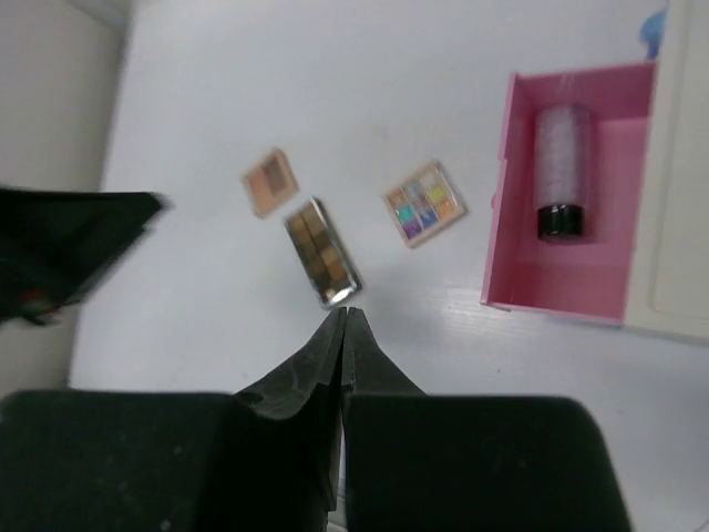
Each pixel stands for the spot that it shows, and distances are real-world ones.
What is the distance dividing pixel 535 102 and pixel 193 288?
49.8 cm

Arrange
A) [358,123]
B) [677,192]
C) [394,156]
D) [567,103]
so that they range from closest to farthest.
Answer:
[677,192] < [567,103] < [394,156] < [358,123]

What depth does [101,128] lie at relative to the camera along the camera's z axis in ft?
2.67

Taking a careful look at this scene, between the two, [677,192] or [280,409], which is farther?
[677,192]

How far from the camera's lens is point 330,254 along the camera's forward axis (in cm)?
50.1

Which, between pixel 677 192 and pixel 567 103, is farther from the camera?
pixel 567 103

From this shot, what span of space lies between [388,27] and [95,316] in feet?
2.08

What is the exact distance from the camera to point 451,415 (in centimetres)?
3.3

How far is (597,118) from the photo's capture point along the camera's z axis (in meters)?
0.30

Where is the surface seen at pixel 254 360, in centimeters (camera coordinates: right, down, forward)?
(-13.6, 12.1, 53.7)

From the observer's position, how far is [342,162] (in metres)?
0.52

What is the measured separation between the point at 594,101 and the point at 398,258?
23.7 cm

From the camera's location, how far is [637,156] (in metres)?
0.30

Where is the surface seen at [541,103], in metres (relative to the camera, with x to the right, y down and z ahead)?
(0.122, -0.110, 0.297)

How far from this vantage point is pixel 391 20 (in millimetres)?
518

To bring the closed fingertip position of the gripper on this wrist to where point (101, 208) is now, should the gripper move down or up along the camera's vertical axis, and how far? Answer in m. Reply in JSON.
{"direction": "up", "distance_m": 0.052}

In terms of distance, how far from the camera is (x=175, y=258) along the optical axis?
0.64 metres

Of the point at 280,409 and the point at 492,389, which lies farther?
the point at 492,389

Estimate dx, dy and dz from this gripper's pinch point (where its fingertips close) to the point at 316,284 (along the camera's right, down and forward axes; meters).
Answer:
(-0.050, 0.006, 0.356)

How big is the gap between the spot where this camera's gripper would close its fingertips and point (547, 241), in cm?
21.2

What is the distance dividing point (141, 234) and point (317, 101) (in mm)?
342

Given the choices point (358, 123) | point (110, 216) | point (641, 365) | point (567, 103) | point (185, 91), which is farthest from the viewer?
point (185, 91)

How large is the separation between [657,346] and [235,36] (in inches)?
26.28

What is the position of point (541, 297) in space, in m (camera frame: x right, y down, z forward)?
(0.128, 0.025, 0.313)

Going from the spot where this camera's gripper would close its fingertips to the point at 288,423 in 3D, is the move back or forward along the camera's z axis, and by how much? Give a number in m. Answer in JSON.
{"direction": "back", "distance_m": 0.107}

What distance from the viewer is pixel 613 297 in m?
0.29

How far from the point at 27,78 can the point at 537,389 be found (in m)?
0.89
